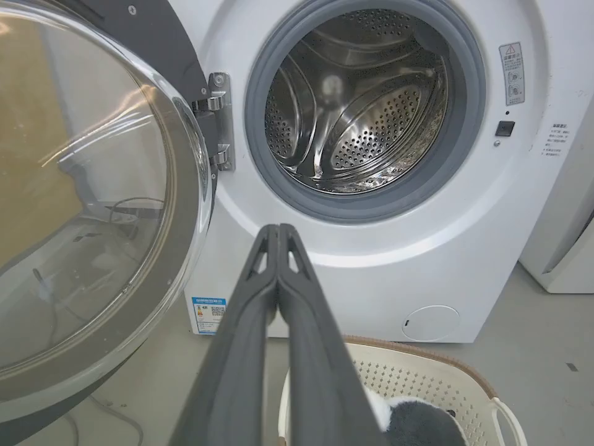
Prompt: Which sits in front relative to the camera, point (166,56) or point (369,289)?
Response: Point (166,56)

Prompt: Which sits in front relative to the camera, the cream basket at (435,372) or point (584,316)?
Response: The cream basket at (435,372)

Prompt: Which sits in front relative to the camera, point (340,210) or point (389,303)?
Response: Point (340,210)

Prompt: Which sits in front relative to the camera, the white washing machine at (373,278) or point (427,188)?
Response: Point (427,188)

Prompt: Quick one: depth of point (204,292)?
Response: 0.58m

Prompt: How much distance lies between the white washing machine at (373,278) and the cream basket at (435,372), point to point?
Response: 0.18m

